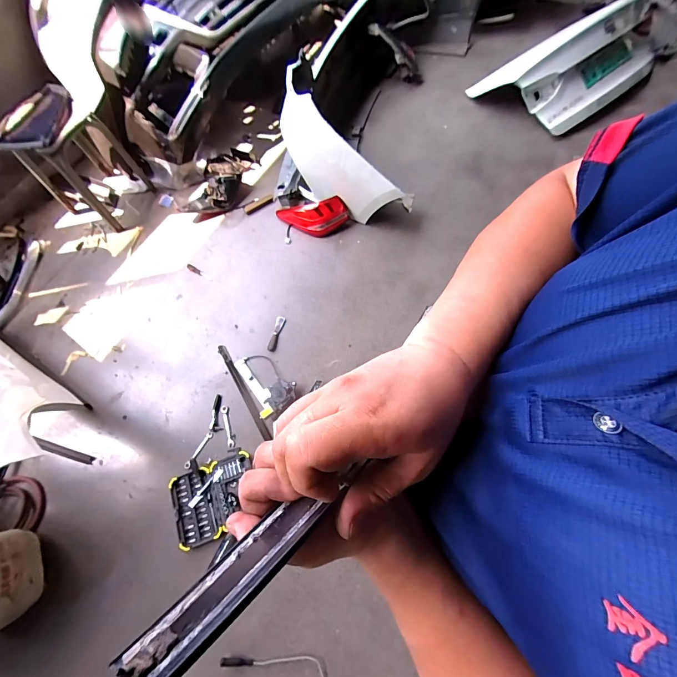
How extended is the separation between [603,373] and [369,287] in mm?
1426

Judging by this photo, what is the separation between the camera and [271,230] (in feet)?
5.390

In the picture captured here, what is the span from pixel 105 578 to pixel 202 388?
28.58 inches

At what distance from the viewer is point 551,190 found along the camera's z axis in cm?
29.2

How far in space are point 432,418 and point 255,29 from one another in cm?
219.6

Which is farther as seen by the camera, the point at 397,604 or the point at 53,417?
the point at 53,417

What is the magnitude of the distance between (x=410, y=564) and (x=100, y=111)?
6.940 ft

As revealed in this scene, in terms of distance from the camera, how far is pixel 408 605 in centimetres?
22.1

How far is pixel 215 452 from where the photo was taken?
1.288 metres

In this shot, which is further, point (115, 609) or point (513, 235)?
point (115, 609)

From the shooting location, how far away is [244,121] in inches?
73.03

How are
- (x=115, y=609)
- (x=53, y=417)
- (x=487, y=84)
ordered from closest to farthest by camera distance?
1. (x=115, y=609)
2. (x=53, y=417)
3. (x=487, y=84)

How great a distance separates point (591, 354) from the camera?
170 mm

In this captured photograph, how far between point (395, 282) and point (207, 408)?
1.022 metres

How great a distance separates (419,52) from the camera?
2.039 metres

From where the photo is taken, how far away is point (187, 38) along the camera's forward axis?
57.23 inches

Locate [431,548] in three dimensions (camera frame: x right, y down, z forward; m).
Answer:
(0.068, 0.153, 0.237)

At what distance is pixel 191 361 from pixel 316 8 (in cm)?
199.9

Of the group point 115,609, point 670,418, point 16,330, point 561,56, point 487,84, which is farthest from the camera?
point 487,84

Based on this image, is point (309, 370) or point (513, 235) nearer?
point (513, 235)

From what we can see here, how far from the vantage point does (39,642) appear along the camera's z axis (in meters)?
1.098

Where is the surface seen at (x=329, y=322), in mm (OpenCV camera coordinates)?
(-42, -76, 1497)

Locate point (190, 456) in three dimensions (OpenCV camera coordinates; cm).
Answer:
(-59.1, 47.2, 129.0)
